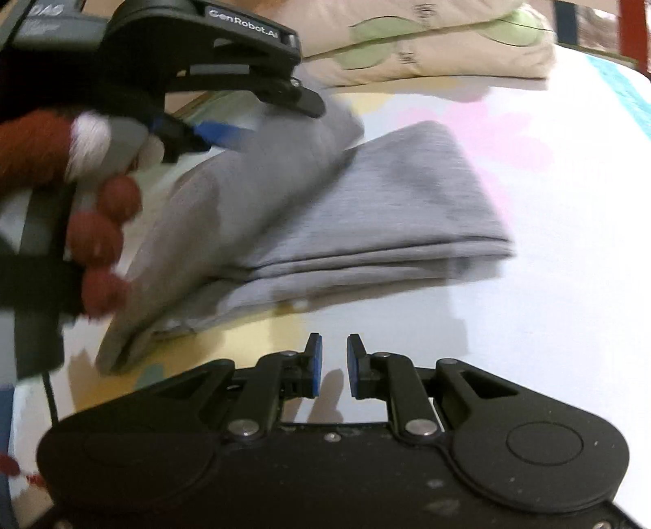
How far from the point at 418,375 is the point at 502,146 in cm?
29.3

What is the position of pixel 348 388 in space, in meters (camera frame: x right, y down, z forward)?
(0.011, 0.072, 0.180)

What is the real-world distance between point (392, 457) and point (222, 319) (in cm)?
21.3

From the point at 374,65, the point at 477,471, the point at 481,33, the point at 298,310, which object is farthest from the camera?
the point at 374,65

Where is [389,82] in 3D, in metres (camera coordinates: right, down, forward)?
(0.107, -0.351, 0.470)

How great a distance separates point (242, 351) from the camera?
216mm

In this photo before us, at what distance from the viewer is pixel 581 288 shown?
16.0 centimetres

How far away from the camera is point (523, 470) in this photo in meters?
0.039

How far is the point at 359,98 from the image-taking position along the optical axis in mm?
456

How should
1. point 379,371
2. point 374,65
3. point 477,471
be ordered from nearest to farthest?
point 477,471
point 379,371
point 374,65

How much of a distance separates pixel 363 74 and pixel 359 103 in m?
0.107

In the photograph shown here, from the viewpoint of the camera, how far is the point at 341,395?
0.585ft

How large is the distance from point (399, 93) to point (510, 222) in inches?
13.29

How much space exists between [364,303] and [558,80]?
563mm

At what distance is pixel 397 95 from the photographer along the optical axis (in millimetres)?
424

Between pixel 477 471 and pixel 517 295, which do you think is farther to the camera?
pixel 517 295

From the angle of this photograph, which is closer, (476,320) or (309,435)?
(309,435)

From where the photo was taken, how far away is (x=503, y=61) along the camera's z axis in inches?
13.71

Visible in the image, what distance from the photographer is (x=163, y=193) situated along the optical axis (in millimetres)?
452

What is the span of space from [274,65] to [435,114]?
326 mm

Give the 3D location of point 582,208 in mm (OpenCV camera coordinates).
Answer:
(218, -57, 192)

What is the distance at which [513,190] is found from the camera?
227mm

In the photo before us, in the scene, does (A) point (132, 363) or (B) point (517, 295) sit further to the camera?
(A) point (132, 363)
